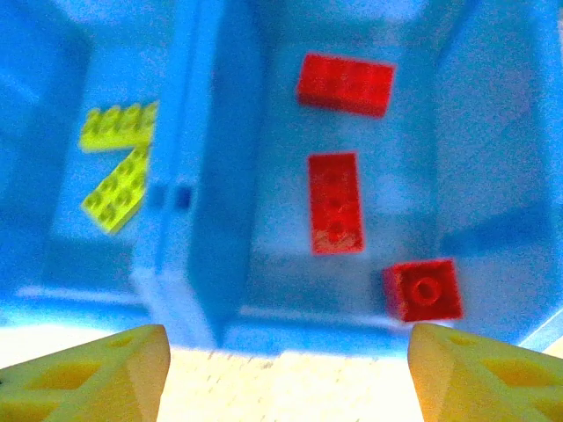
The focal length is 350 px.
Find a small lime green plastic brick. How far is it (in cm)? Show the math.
Pixel: (116, 127)
Opposite edges: (116, 105), (121, 148)
Span in pixels = √((121 - 116)² + (148 - 105)²) = 43 px
Actual span ≈ 3.4 cm
Depth = focal length · actual span / span in pixels = 350 · 3.4 / 43 = 27.7 cm
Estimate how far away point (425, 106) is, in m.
0.25
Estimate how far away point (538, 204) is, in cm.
13.0
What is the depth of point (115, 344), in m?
0.08
